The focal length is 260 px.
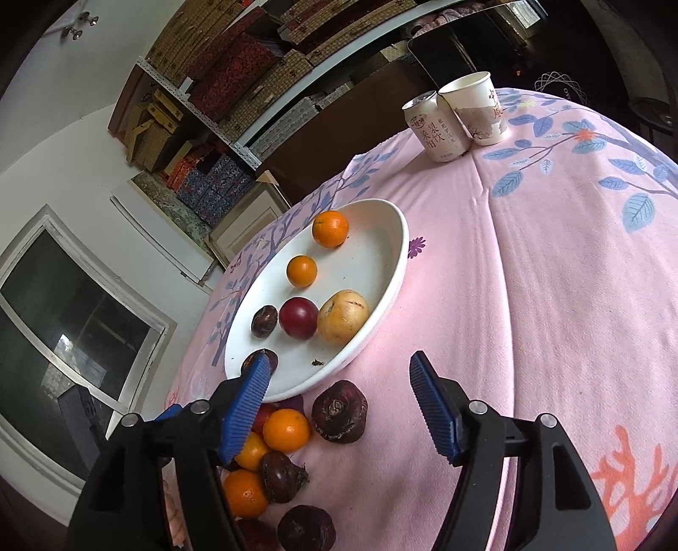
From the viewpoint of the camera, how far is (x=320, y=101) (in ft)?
3.06

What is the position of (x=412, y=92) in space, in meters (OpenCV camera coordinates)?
(0.281, -0.771, 0.781)

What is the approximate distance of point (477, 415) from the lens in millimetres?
68

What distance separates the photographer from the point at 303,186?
117.2 centimetres

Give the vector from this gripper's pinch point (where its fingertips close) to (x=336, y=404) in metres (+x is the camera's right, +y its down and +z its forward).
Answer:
(-0.004, 0.040, 0.033)

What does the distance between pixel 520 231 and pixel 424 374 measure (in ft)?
0.47

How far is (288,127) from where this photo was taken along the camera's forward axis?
1031 millimetres

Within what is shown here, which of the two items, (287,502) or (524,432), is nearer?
(524,432)

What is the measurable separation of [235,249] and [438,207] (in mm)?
1389

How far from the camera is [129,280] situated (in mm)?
1072

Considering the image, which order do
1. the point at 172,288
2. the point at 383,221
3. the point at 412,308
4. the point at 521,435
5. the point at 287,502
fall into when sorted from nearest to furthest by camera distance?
1. the point at 521,435
2. the point at 287,502
3. the point at 412,308
4. the point at 383,221
5. the point at 172,288

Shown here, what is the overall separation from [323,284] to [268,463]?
0.20 meters

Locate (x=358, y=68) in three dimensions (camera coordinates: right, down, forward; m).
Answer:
(0.079, -1.005, 0.875)

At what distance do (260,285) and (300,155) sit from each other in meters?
0.93

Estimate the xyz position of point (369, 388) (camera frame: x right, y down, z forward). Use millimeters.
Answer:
(21, 72, 179)

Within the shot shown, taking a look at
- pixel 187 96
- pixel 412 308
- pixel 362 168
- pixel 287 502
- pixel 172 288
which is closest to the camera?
pixel 287 502

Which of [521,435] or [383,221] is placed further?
[383,221]

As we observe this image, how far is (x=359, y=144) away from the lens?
0.99 m

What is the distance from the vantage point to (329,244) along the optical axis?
319 millimetres

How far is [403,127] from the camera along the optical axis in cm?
89.7

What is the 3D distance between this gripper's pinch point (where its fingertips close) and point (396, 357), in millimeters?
65

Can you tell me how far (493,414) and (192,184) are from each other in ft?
5.67

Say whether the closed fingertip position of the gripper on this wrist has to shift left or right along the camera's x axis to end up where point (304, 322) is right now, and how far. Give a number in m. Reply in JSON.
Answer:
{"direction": "left", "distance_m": 0.034}

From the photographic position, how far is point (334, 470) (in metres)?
0.15

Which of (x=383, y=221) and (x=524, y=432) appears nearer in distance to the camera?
(x=524, y=432)

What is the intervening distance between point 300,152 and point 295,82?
336 millimetres

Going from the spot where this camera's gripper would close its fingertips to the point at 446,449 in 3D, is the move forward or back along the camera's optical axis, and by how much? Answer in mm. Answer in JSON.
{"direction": "back", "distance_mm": 64}
